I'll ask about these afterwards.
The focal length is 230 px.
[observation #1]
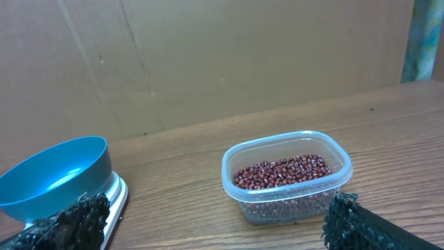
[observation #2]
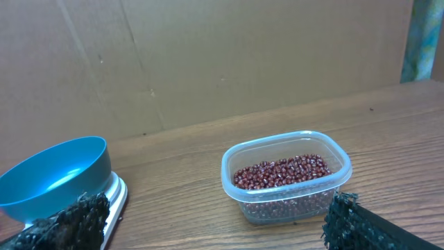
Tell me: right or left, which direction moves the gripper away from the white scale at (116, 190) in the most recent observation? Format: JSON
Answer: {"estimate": "right"}
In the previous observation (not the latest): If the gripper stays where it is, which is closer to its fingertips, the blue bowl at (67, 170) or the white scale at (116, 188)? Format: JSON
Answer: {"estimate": "white scale"}
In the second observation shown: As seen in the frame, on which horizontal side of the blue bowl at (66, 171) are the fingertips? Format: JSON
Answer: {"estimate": "right"}
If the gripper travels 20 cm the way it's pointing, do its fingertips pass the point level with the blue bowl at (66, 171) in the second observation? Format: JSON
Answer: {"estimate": false}
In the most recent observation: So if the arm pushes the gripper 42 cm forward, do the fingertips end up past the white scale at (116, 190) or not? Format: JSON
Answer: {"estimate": true}
